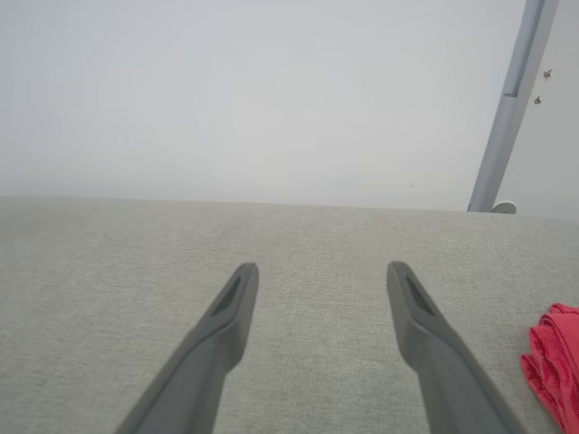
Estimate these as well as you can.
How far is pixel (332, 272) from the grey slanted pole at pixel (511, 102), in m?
Straight-line distance, pixel (332, 272) to the grey slanted pole at pixel (511, 102): 0.416 meters.
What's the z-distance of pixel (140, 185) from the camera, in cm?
The distance between the lens and pixel (140, 185) is 61.3 centimeters.
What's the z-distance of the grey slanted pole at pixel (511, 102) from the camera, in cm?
The camera is separated from the grey slanted pole at pixel (511, 102) by 45.2 centimeters.
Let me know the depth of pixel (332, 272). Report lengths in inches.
Relative to the camera, pixel (332, 272) sits at a depth of 10.8 inches.
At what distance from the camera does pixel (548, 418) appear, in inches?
From the viewpoint of this photo, pixel (548, 418) is 6.5 inches away.
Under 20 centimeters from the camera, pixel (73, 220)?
No.
